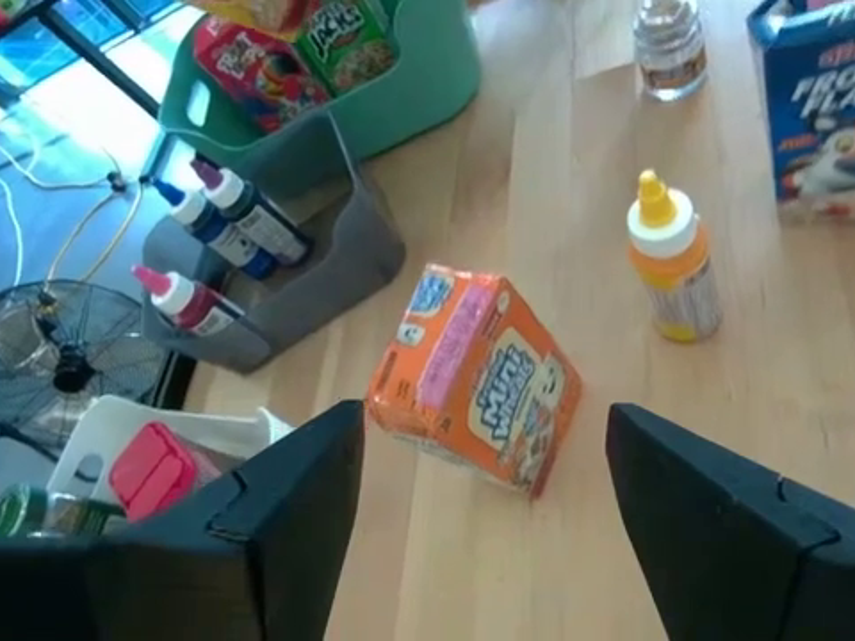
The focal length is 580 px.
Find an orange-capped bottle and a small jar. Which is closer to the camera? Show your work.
Orange-capped bottle: pixel (674, 259), depth: about 25.0 cm
Small jar: pixel (670, 43), depth: about 36.0 cm
Depths: 25.0 < 36.0
Closer: orange-capped bottle
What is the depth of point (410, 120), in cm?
48.7
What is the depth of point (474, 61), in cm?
48.1
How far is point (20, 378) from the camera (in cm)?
157.1
